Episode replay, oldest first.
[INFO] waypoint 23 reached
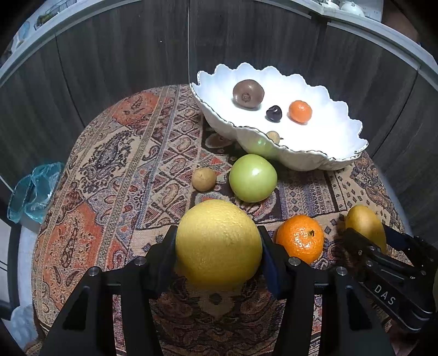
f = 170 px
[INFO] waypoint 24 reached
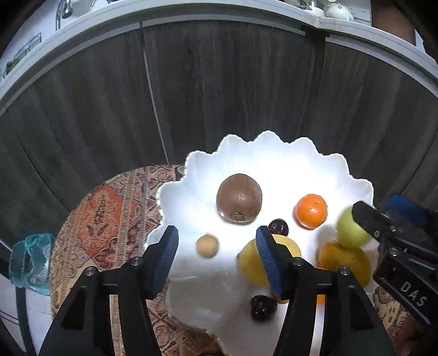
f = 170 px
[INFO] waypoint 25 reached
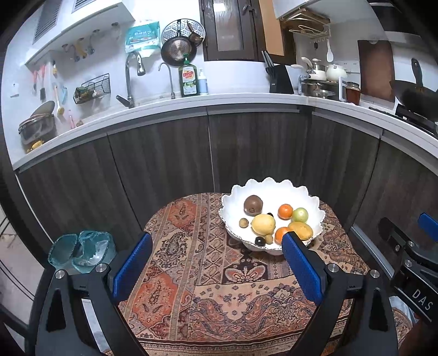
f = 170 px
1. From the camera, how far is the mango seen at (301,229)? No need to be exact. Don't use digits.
three hundred sixty-three millimetres
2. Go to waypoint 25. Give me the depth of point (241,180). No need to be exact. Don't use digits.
seven hundred thirty-eight millimetres
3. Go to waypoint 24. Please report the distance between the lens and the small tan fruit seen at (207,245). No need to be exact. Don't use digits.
one hundred seventy-six millimetres
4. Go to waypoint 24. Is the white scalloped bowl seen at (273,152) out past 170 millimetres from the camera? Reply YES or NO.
YES
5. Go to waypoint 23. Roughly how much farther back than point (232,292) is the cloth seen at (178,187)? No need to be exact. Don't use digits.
fifty-five millimetres
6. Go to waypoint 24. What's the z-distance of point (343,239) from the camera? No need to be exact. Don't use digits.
one hundred twenty-eight millimetres
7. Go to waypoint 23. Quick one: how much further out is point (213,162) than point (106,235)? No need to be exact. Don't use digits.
sixty-seven millimetres
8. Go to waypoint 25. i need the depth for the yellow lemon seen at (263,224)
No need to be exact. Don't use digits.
three hundred ninety millimetres
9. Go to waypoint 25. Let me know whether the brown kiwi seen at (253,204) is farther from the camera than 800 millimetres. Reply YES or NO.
NO
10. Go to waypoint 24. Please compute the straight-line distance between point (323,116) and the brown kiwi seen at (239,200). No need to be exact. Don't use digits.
four hundred twelve millimetres
